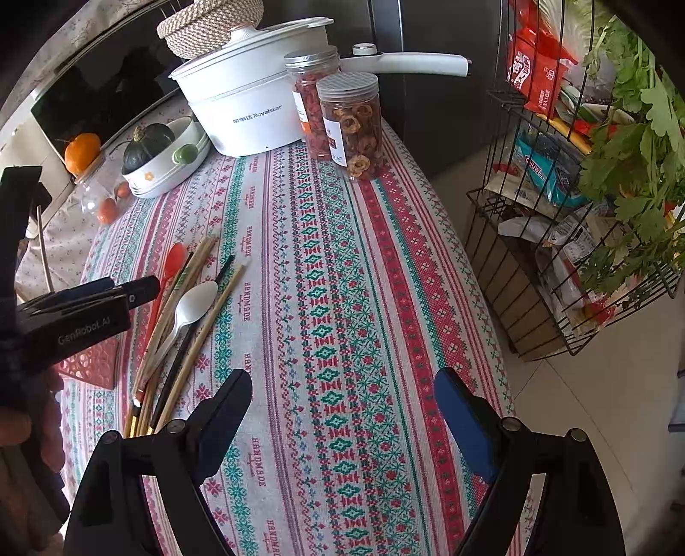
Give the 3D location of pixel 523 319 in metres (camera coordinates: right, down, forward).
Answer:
(0.290, 0.030, 0.355)

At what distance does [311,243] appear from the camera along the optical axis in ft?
0.81

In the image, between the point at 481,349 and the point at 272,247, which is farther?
the point at 272,247

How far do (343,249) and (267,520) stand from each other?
24.2 centimetres

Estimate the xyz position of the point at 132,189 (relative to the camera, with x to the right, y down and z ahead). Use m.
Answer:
(-0.353, -0.186, 0.303)

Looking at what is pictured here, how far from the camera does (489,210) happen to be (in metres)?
0.34

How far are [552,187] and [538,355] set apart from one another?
27.4 centimetres

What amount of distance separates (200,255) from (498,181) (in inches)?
15.79

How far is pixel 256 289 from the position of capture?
0.769 ft

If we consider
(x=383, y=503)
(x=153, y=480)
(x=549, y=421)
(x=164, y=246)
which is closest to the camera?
(x=383, y=503)

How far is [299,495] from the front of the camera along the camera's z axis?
153mm

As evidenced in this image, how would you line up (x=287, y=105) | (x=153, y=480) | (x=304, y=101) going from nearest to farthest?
1. (x=153, y=480)
2. (x=304, y=101)
3. (x=287, y=105)

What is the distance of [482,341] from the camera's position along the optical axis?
182 millimetres

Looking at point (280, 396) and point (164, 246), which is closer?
point (280, 396)

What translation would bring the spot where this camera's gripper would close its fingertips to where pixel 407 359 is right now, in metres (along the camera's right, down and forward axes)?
(0.045, 0.007, 0.057)

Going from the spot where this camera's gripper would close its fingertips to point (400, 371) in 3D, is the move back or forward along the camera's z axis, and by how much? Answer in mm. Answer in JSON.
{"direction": "forward", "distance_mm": 54}

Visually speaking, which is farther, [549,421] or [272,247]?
[549,421]

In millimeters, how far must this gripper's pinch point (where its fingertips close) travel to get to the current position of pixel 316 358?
74

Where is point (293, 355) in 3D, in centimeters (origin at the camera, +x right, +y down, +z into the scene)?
(-4.0, 4.3, 20.3)

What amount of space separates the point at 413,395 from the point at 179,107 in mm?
703

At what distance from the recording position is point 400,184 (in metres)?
0.27

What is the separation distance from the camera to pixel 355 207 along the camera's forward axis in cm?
25.9

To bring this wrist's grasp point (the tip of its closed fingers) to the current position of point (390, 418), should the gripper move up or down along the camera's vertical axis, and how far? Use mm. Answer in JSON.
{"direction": "down", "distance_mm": 46}

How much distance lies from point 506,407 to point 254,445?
0.631 ft

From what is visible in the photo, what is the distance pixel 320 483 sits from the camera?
0.16m

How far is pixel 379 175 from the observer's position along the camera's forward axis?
0.27 metres

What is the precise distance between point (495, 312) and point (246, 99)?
52.8 cm
